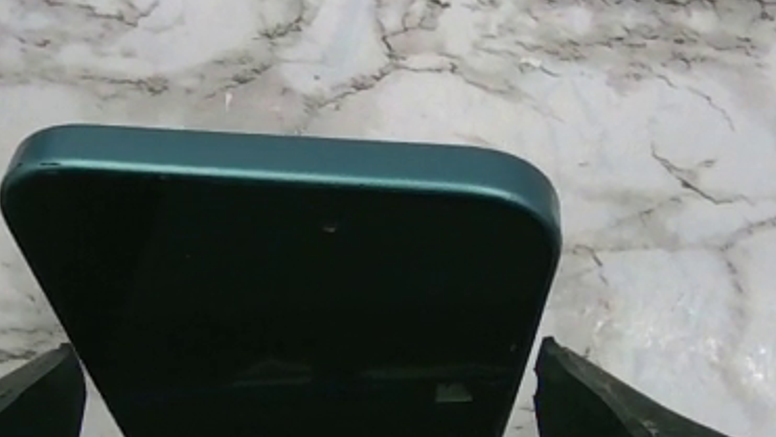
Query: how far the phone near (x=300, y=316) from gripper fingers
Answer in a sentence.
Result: The Euclidean distance from the gripper fingertips to the phone near (x=300, y=316) is 3.5 centimetres.
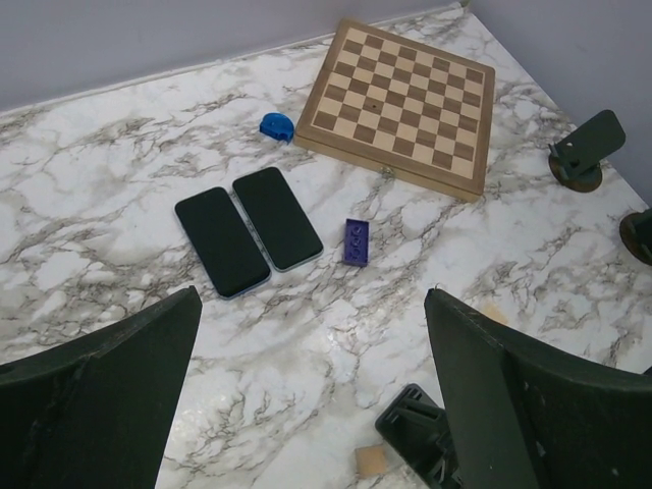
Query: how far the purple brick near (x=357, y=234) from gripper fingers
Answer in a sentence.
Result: The Euclidean distance from the gripper fingertips to the purple brick near (x=357, y=234) is 38.8 centimetres.
